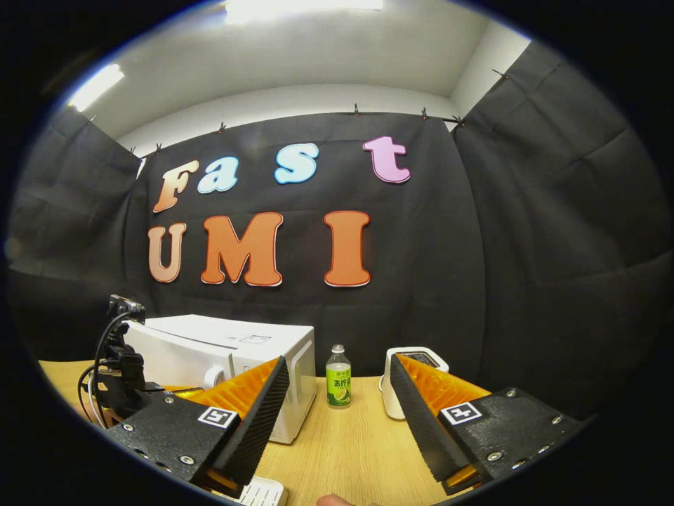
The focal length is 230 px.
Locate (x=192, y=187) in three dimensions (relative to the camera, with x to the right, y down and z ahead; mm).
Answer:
(-675, -351, 851)

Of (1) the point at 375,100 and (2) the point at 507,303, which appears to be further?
(1) the point at 375,100

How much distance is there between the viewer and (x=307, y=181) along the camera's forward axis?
831 mm

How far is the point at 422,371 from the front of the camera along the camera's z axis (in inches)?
4.64

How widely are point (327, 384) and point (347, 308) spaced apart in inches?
12.78

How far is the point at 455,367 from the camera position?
2.114 feet

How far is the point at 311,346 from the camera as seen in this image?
48.3 centimetres

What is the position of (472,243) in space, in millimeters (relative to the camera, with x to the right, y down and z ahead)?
(508, -44, 732)

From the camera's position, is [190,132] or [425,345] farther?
[190,132]

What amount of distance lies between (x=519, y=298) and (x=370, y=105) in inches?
61.52

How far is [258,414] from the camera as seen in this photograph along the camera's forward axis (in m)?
0.08

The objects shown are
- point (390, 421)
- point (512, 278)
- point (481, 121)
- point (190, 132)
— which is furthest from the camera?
point (190, 132)

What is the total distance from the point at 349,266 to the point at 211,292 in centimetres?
55.3

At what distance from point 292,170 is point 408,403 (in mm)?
920

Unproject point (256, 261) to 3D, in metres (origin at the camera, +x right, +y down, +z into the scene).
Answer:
(-0.293, 0.035, 0.781)

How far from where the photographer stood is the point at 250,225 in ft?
2.65

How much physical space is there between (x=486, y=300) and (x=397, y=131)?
2.973ft

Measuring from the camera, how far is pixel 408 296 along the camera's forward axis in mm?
730

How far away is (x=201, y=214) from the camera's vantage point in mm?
825

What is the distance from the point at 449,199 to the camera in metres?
0.78

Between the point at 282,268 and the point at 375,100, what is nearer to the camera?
the point at 282,268

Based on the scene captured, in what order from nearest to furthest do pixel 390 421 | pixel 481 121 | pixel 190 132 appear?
pixel 390 421 → pixel 481 121 → pixel 190 132

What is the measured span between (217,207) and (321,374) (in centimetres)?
84.8
